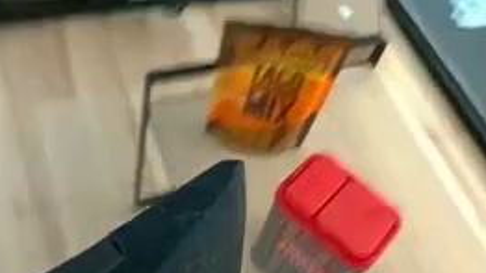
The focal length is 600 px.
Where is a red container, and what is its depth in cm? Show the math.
Location: (332, 225)
Endpoints: (276, 195), (363, 271)
Span in the image = √((363 − 276)² + (271 − 195)²) = 116 px
Real span ≈ 6.1 cm
Depth = focal length × real span ÷ span in the image = 600 × 6.1 ÷ 116 = 31.6 cm
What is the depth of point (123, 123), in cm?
59.4
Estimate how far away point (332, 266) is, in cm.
32.3
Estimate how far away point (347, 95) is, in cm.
49.6
